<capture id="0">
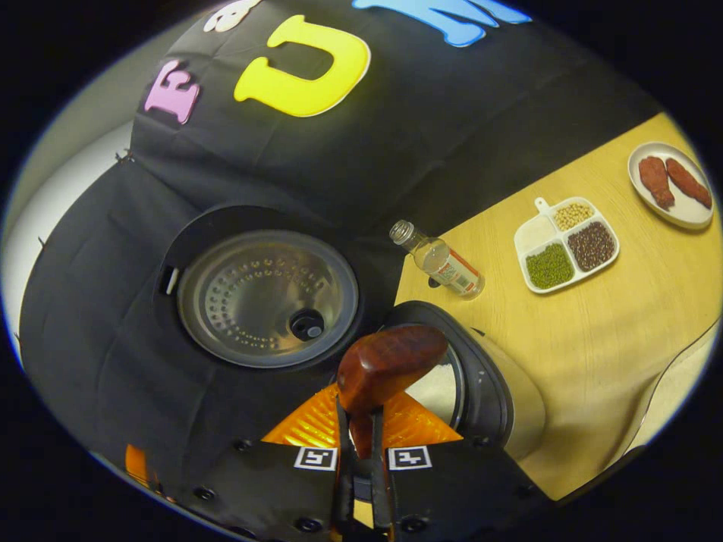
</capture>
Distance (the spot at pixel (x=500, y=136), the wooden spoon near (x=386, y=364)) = 58 cm.
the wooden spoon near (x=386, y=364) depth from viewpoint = 7 cm.
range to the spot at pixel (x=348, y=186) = 64 cm.
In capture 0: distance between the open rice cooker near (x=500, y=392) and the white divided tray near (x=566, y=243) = 31 cm.
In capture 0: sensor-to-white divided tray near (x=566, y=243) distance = 28 cm.
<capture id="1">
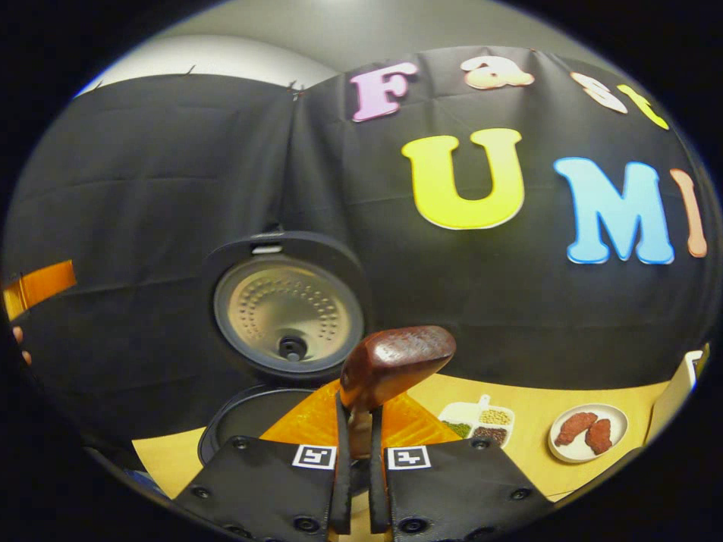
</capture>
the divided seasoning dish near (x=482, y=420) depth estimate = 36 cm.
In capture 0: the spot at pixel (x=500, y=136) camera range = 40 cm.
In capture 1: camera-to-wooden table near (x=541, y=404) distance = 36 cm.
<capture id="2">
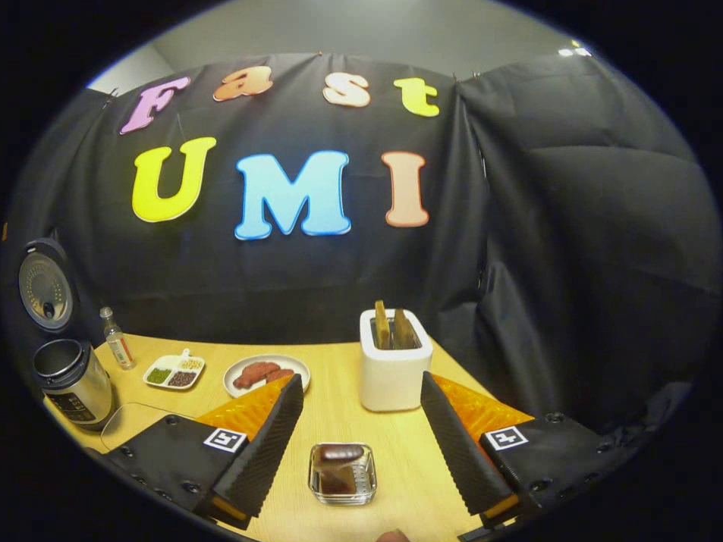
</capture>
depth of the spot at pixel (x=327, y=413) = 39 cm.
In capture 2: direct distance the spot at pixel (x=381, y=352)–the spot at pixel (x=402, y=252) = 55 cm.
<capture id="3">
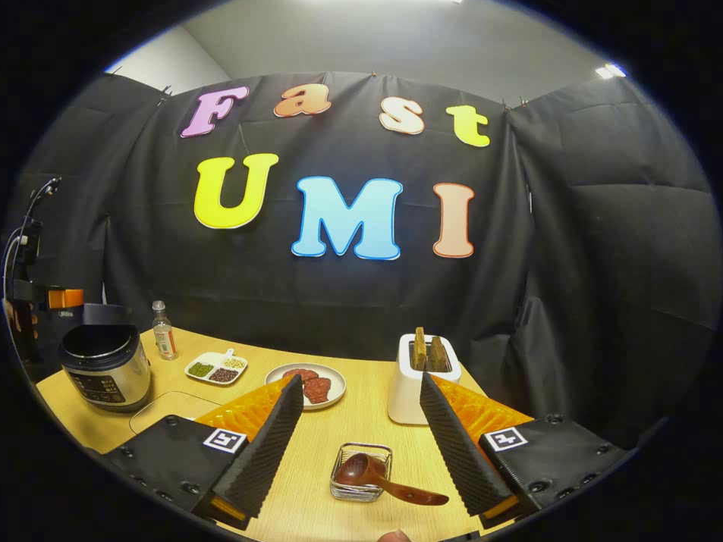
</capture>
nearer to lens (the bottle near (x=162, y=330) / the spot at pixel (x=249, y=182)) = The bottle near (x=162, y=330).
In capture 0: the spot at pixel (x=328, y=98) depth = 41 cm.
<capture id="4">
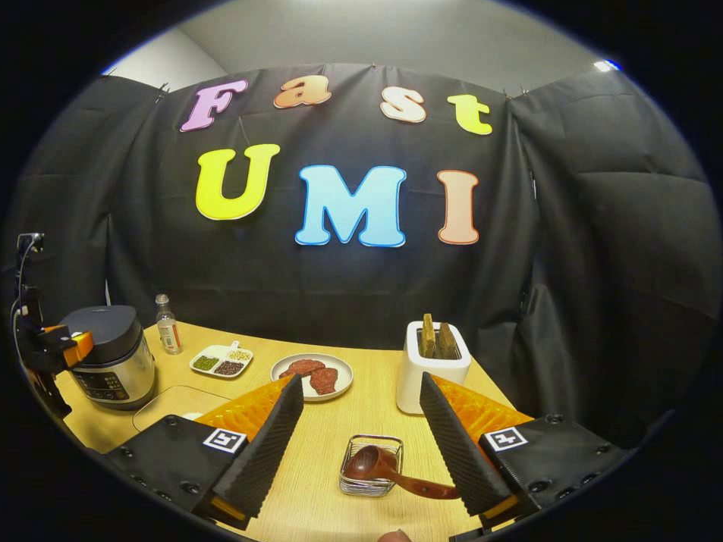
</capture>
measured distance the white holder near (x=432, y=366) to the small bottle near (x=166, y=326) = 67 cm.
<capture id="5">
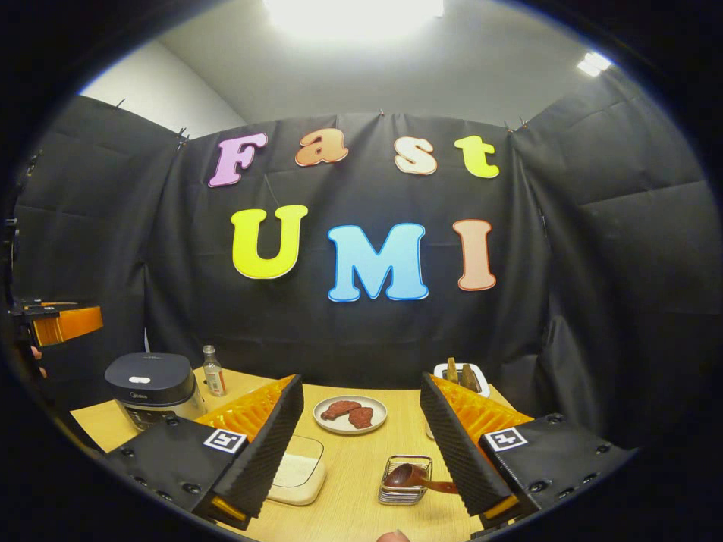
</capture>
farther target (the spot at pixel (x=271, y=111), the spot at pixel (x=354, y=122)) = The spot at pixel (x=271, y=111).
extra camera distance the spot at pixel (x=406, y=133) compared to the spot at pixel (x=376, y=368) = 16 cm.
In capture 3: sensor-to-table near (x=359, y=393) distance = 54 cm.
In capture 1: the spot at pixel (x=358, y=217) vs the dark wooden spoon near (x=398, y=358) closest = The dark wooden spoon near (x=398, y=358).
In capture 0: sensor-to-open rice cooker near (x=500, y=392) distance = 13 cm.
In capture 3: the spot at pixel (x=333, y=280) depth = 84 cm.
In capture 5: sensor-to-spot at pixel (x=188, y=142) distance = 107 cm.
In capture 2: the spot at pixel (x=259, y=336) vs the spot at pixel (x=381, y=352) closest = The spot at pixel (x=381, y=352).
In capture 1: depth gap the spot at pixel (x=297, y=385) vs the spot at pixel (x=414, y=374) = 24 cm.
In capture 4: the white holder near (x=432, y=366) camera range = 38 cm.
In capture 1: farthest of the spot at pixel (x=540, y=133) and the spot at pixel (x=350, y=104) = The spot at pixel (x=350, y=104).
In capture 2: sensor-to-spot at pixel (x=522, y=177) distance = 70 cm.
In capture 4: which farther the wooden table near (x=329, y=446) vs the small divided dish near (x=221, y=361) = The small divided dish.
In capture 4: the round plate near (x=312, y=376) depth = 54 cm.
